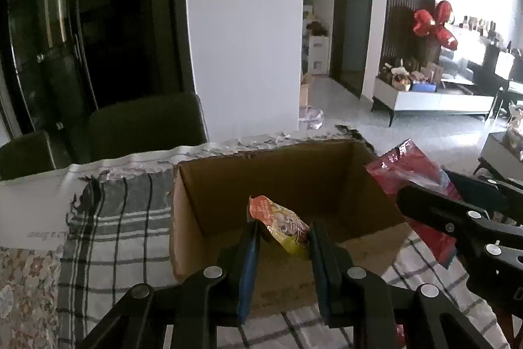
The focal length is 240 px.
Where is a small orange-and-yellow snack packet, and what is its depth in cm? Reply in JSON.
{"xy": [281, 222], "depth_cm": 11.2}
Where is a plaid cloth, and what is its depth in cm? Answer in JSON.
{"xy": [116, 245], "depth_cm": 32.9}
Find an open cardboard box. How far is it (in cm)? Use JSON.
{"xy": [223, 205], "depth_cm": 31.5}
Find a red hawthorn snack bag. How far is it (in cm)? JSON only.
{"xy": [410, 169], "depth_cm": 13.4}
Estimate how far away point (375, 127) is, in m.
2.167
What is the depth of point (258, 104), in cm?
136.5
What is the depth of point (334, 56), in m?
3.186
